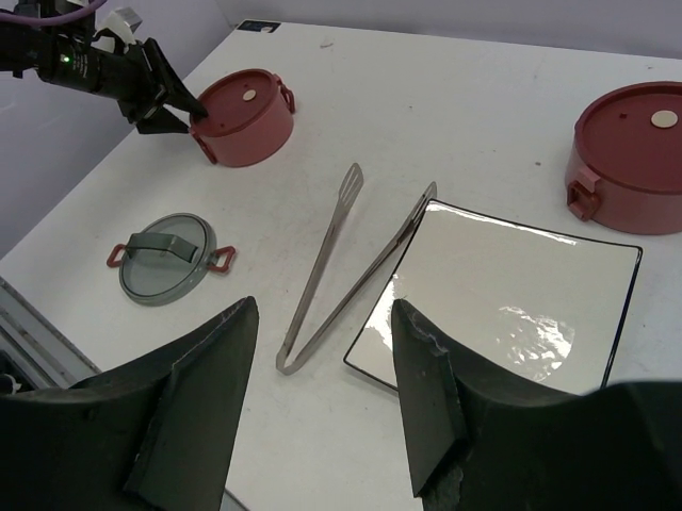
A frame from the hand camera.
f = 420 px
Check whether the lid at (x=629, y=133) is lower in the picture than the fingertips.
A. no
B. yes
A.
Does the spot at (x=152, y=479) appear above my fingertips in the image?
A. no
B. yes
A.
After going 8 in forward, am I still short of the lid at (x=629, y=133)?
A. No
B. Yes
B.
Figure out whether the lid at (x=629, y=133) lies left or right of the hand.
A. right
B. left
A.
